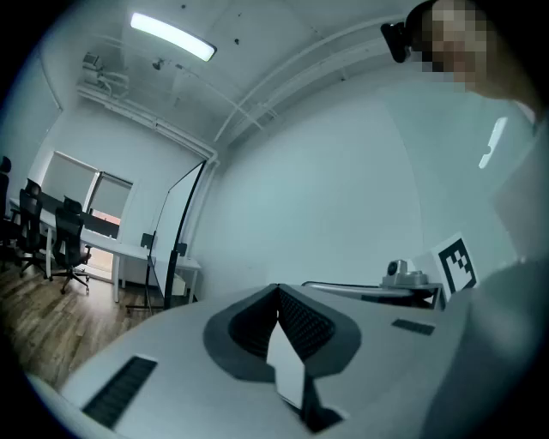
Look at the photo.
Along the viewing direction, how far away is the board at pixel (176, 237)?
Close to 62.6 centimetres.

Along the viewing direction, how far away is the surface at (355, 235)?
Close to 70.7 centimetres.

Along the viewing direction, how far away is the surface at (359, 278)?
Close to 61.3 centimetres.

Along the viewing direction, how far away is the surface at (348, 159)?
Close to 86.7 centimetres.

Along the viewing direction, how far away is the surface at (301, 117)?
Close to 144.9 centimetres.

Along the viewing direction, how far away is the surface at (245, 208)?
Close to 161.7 centimetres.

